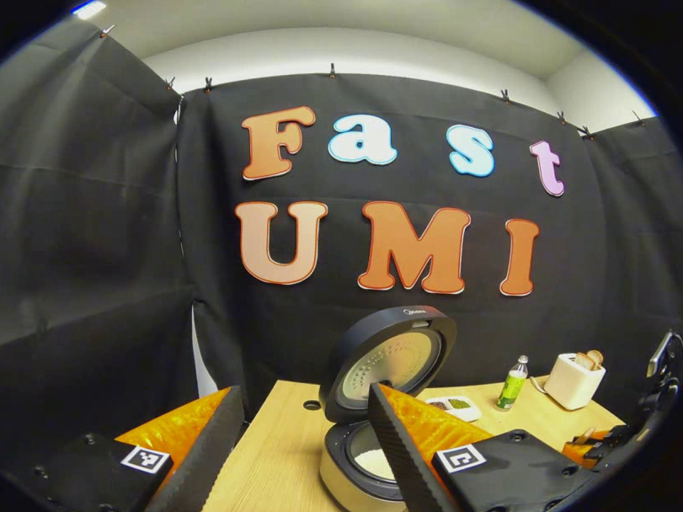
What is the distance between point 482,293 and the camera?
0.845 metres

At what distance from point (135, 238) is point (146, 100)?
24.69 inches

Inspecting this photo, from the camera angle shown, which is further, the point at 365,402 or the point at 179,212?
the point at 179,212

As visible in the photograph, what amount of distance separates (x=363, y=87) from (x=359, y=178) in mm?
473

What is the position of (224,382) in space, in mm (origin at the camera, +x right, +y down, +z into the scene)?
(-489, 618, 952)

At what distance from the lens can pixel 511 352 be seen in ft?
2.746

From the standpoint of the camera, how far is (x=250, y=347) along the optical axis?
3.234 feet

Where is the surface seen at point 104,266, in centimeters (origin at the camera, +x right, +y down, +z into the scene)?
(-61.0, 1.7, 49.5)

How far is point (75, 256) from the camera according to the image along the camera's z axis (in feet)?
1.296

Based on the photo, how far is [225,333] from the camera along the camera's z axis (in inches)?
38.07

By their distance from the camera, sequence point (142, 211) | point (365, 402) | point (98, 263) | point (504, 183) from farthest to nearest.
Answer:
1. point (504, 183)
2. point (142, 211)
3. point (98, 263)
4. point (365, 402)

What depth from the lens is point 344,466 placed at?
0.279 meters

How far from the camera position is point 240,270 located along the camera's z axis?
0.942 metres

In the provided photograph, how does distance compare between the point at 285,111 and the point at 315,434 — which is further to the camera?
the point at 285,111

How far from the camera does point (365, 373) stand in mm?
378

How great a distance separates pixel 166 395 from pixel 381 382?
78.2 centimetres

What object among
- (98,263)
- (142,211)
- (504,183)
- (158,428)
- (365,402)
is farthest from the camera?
(504,183)

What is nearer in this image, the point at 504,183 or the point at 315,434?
the point at 315,434

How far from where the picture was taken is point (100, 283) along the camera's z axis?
1.555 ft

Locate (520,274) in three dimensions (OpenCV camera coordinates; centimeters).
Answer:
(66.7, 5.9, 83.6)

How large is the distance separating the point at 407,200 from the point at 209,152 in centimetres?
78.9

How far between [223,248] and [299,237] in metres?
0.316

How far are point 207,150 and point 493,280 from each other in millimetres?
1217
